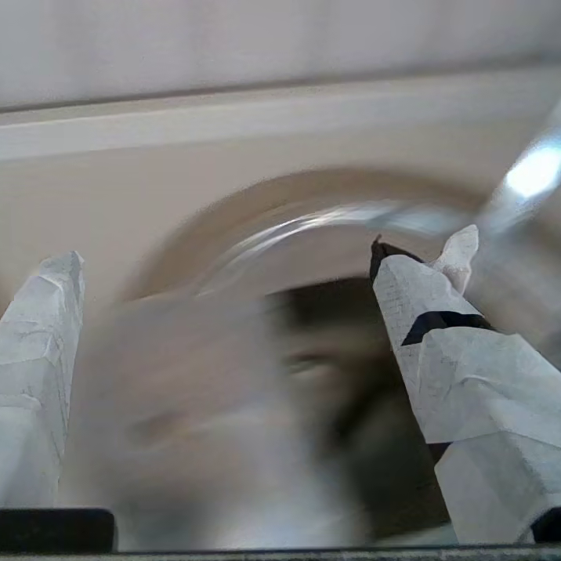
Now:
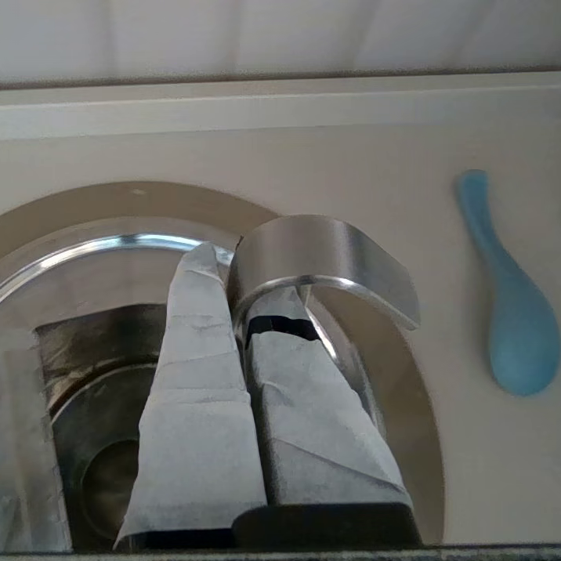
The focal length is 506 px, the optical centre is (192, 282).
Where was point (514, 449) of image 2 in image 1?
out of view
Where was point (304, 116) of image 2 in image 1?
[544, 92]
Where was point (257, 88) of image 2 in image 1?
[497, 67]
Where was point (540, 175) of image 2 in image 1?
out of view
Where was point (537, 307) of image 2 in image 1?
out of view
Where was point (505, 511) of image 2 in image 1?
out of view
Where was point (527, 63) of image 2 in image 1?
out of view
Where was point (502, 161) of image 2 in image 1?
out of view
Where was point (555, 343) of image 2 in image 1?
out of view
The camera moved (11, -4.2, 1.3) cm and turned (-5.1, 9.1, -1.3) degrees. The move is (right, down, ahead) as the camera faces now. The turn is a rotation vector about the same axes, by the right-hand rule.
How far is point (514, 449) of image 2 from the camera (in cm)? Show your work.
In image 1: out of view, so can't triangulate
Depth by eye ≈ 27.0 cm
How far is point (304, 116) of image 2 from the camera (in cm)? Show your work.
In image 1: (544, 92)
Lens distortion: small
With the camera's turn undone = (544, 92) rotated by (5.1, -9.1, 1.3) degrees = (450, 66)
Parallax in x = 450 - 304 = 146 px
Pixels from centre = 450 - 192 = 258 px
Depth = (focal length * move right - pixels from centre * move ahead) / parallax = (506 * 11 - 258 * 1.3) / 146 = (5566 - 335.4) / 146 = 5230.6 / 146 = 35.8 cm
